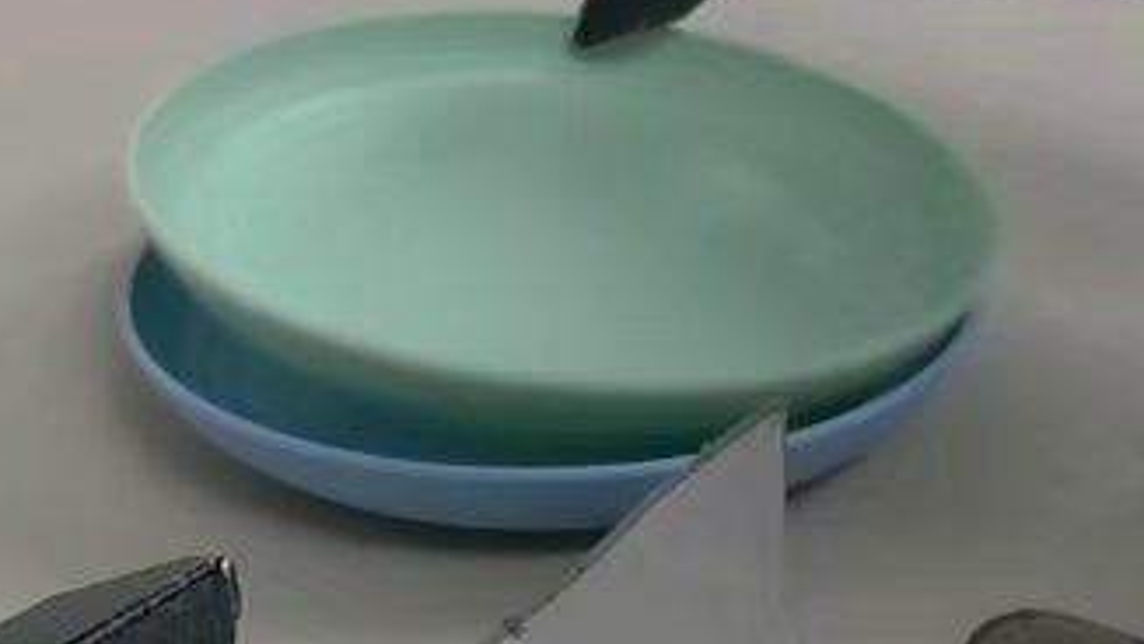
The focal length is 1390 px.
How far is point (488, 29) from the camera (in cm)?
38.2
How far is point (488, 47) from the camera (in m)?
0.384
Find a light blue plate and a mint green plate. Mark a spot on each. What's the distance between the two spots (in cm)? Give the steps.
Light blue plate: at (327, 442), depth ≈ 26.4 cm
Mint green plate: at (404, 166), depth ≈ 35.9 cm
Difference in the image plane ≈ 7.5 cm
Depth difference = 35.9 - 26.4 = 9.5 cm
Straight-line distance = √(difference in the image plane² + depth difference²) = √(7.5² + 9.5²) = 12.1 cm
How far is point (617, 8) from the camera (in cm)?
37.9
